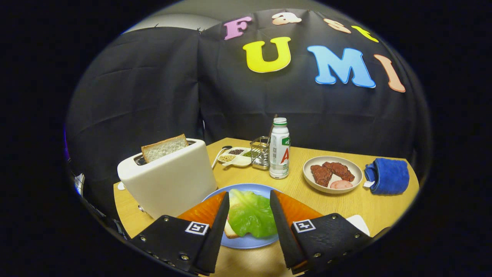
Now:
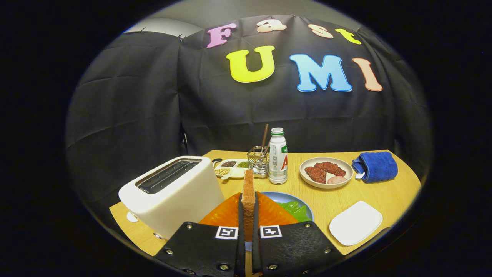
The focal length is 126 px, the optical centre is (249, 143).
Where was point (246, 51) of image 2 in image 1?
[262, 42]
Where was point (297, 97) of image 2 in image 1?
[315, 90]
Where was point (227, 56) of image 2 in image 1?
[244, 47]
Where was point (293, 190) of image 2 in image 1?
[289, 188]
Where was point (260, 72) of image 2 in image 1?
[276, 63]
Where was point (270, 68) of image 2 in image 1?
[286, 58]
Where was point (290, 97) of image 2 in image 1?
[307, 89]
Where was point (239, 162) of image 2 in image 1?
[246, 151]
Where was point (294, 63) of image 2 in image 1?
[311, 54]
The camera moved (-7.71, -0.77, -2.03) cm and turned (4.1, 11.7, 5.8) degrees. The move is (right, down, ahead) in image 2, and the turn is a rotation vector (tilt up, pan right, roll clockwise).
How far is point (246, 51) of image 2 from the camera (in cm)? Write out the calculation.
In image 1: (262, 42)
Lens distortion: too large to triangulate
Depth by eye ≈ 58.6 cm
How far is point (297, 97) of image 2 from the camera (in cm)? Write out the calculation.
In image 1: (315, 90)
Lens distortion: too large to triangulate
Depth by eye ≈ 60.7 cm
